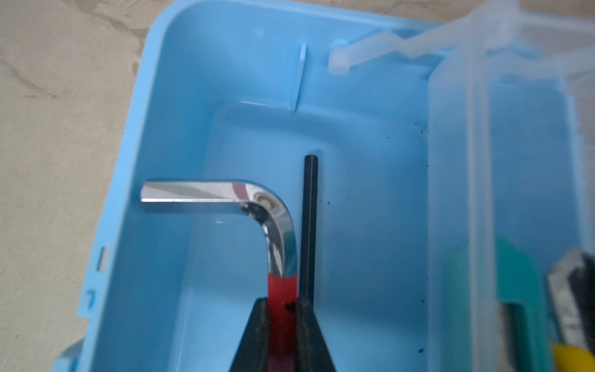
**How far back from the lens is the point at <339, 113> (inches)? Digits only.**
6.5

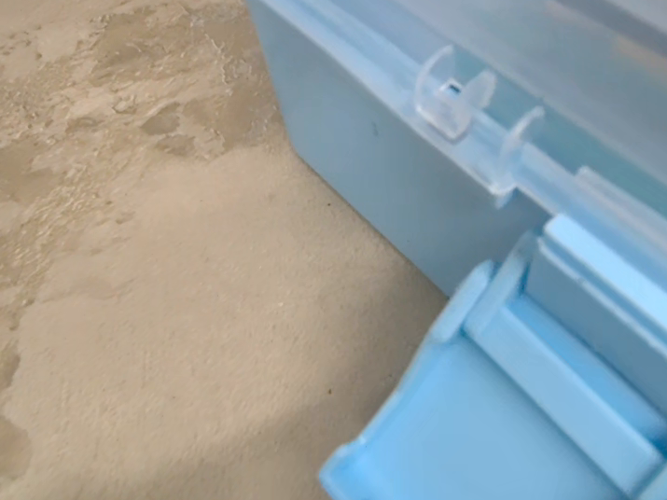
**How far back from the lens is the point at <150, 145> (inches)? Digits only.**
8.4

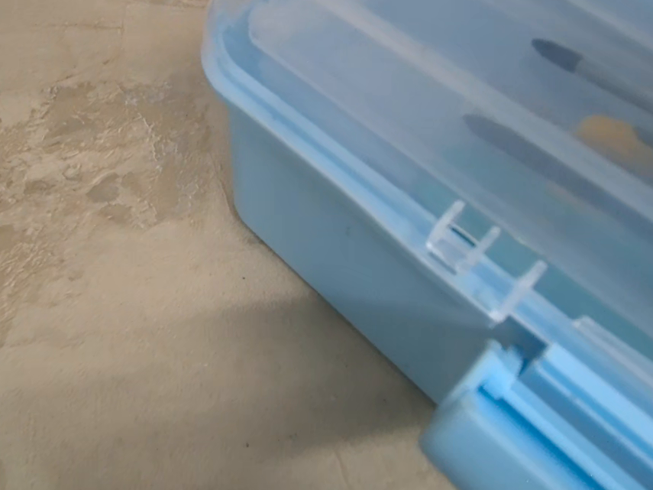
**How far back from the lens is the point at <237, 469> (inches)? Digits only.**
6.1

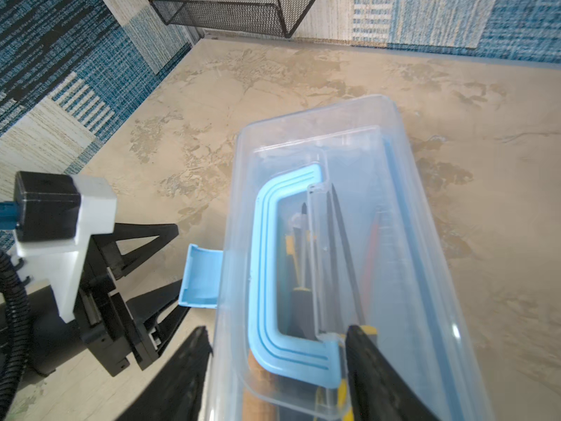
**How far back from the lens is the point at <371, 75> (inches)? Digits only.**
15.1

